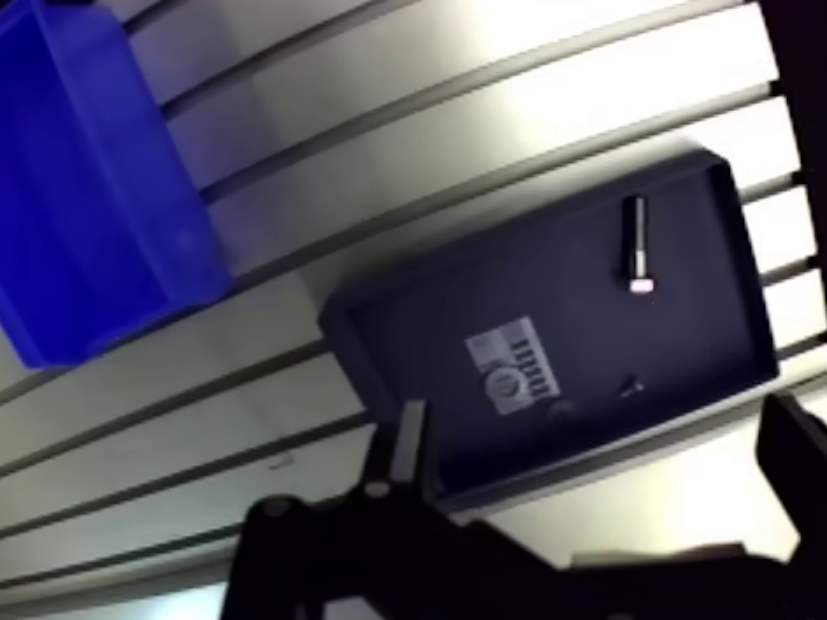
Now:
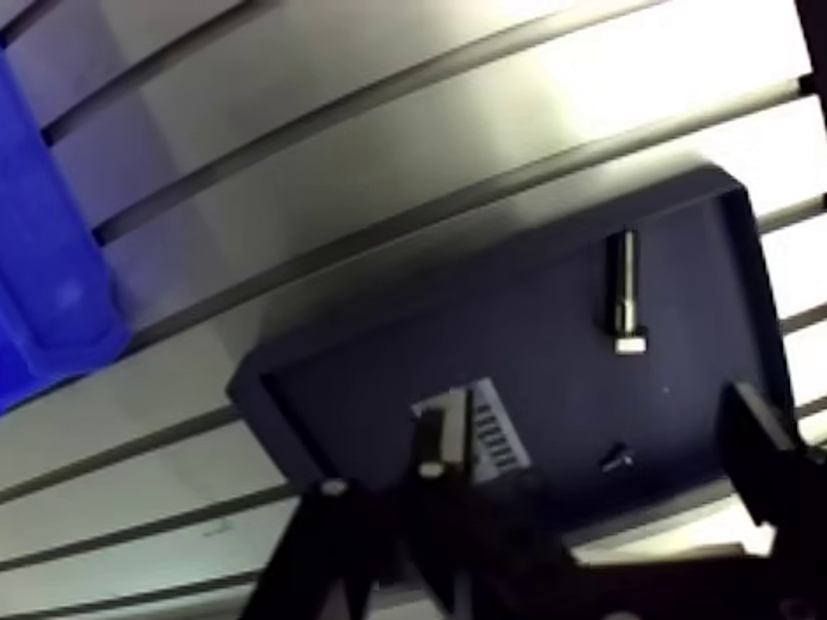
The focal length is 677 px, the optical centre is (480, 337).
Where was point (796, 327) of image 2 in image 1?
[773, 281]
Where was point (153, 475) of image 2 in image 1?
[229, 411]
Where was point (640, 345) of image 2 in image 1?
[649, 286]
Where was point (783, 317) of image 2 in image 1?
[762, 271]
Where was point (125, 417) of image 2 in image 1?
[210, 357]
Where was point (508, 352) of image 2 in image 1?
[543, 295]
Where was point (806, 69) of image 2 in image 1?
[774, 75]
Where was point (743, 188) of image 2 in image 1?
[726, 164]
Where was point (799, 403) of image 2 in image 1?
[778, 346]
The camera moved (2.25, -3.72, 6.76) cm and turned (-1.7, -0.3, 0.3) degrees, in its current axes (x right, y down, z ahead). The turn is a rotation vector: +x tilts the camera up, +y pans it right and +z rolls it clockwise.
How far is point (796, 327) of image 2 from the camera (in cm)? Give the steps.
Match in image 1: (773, 281)
Lens distortion: too large to triangulate
Estimated depth ≈ 27.8 cm
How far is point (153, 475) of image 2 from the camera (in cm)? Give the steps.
Match in image 1: (229, 411)
Lens distortion: too large to triangulate
Estimated depth ≈ 31.4 cm
